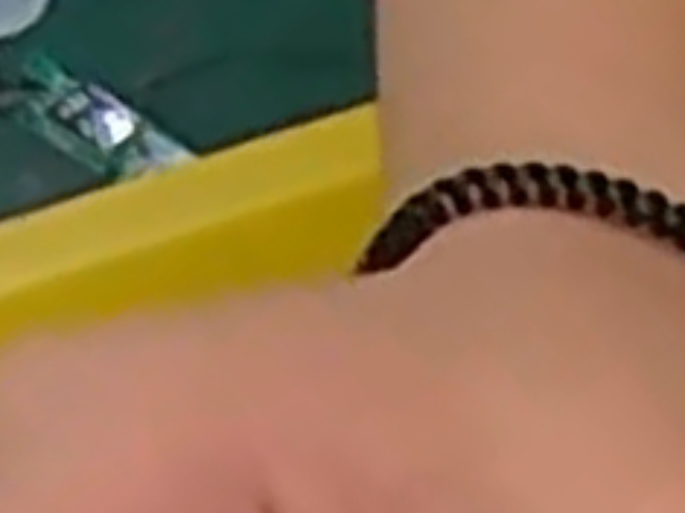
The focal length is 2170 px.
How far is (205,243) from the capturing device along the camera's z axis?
1.041 ft

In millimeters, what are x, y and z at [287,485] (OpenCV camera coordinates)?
(-4, 16, 157)

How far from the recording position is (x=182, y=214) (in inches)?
12.59

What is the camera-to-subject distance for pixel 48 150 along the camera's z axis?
14.69 inches

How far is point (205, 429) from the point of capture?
0.508ft

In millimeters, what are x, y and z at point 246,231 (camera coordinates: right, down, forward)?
(-14, -4, 318)

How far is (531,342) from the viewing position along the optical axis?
0.175 metres

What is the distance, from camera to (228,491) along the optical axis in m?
0.153

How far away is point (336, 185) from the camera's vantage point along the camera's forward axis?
1.051 ft

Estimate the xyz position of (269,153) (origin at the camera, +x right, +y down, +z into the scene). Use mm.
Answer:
(-11, -15, 323)

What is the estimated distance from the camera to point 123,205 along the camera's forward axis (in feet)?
1.053

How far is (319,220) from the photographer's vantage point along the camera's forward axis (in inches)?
12.57
